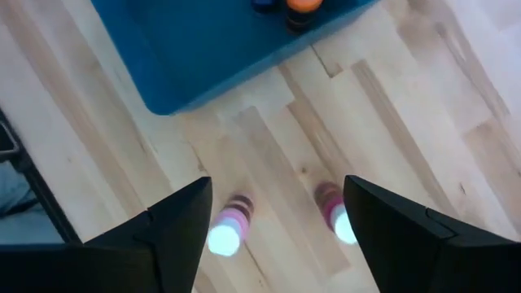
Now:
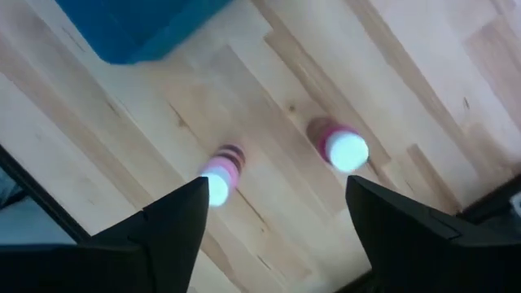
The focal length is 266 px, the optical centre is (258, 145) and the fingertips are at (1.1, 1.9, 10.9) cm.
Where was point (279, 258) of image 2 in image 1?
out of view
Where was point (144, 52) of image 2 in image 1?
[185, 107]
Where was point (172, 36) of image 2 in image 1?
[210, 94]
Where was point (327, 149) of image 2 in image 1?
[332, 217]
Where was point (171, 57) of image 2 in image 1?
[203, 110]
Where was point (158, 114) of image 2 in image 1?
[181, 157]
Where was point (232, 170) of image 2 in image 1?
[243, 223]
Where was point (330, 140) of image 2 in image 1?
[336, 210]
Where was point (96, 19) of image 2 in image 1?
[147, 71]
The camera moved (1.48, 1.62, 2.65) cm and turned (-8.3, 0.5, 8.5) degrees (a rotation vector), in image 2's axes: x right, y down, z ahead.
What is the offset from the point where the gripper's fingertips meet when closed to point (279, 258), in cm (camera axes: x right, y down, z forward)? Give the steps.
In image 1: out of view, so can't triangulate
Depth ≈ 31.3 cm
Right of the camera = (x - centre x) · depth / focal length = (279 - 258) · 31.3 / 266 = 2.5 cm
Down from the camera = (y - centre y) · depth / focal length = (258 - 145) · 31.3 / 266 = 13.3 cm
Offset = (right, down, depth) - fingertips = (2.5, 13.3, 31.3) - (1.1, 1.9, 10.9) = (1.4, 11.4, 20.4) cm
Between the fingers? no
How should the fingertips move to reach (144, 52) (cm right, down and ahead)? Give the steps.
In image 1: (185, 107)
Lens distortion: small
With the camera's turn undone = (185, 107) rotated by (8.3, -0.5, -8.5) degrees = (172, 78)
Parallax in x = 172 - 144 = 28 px
Pixels from centre = 172 - 258 = -86 px
Depth = (focal length · move right - pixels from centre · move ahead) / parallax = (266 · 1.48 - (-86) · 2.65) / 28 = (393.68 - (-227.9)) / 28 = 621.58 / 28 = 22.2 cm
Right of the camera = (x - centre x) · depth / focal length = (144 - 258) · 22.2 / 266 = -9.5 cm
Down from the camera = (y - centre y) · depth / focal length = (52 - 145) · 22.2 / 266 = -7.8 cm
Offset = (right, down, depth) - fingertips = (-9.5, -7.8, 22.2) - (1.1, 1.9, 10.9) = (-10.6, -9.7, 11.3) cm
Between the fingers? no
